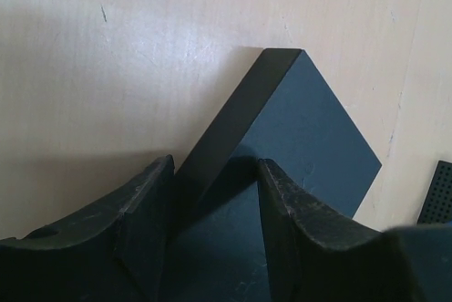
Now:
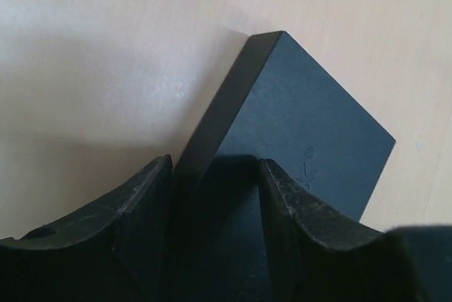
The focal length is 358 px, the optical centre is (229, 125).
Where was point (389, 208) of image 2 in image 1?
[369, 83]
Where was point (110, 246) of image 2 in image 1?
on the gripper
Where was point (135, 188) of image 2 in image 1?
on the gripper
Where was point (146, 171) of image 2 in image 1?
on the gripper
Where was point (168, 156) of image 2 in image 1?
on the gripper
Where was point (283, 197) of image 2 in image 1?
on the gripper
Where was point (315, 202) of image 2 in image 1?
on the gripper
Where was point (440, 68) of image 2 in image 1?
out of view
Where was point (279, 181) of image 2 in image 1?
on the gripper
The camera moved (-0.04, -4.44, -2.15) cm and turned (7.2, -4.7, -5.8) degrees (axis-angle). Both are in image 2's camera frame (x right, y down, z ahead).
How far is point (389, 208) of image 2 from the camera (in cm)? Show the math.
In image 1: (369, 83)
Lens distortion: small
Corrected for the turn = (369, 83) rotated by (-7.2, 4.7, 5.8) degrees = (405, 144)
Parallax in y = 144 - 208 = -64 px
Pixels from centre = 144 - 125 = 19 px
Depth = (focal length * move down - pixels from centre * move ahead) / parallax = (358 * (-4.44) - 19 * (-2.15)) / (-64) = (-1589.52 - (-40.85)) / (-64) = -1548.67 / (-64) = 24.2 cm
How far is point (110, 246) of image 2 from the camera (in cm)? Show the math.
In image 1: it moves with the camera, so can't triangulate
Estimated depth: about 7.8 cm
